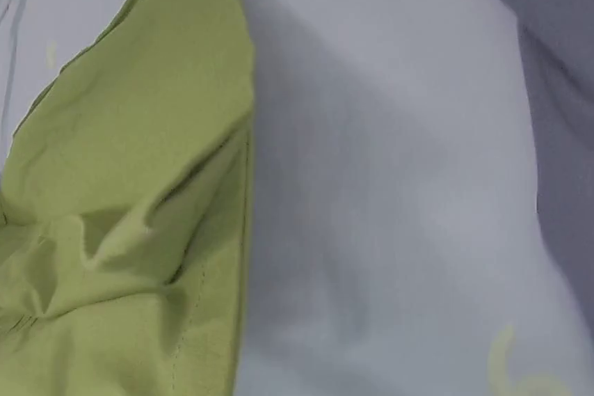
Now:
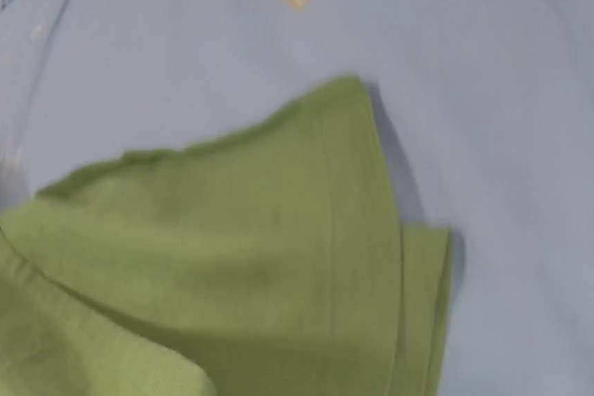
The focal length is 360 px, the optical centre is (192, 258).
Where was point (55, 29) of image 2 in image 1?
[8, 109]
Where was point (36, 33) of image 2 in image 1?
out of view
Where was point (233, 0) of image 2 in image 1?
hidden
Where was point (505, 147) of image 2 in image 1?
[353, 146]
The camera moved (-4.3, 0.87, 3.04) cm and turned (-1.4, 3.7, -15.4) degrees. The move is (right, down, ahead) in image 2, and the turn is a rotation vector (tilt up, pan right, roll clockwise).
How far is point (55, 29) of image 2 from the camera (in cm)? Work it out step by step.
In image 1: (8, 109)
Lens distortion: too large to triangulate
Depth ≈ 38.5 cm
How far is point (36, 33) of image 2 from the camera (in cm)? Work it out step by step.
In image 1: out of view, so can't triangulate
Depth ≈ 44.2 cm
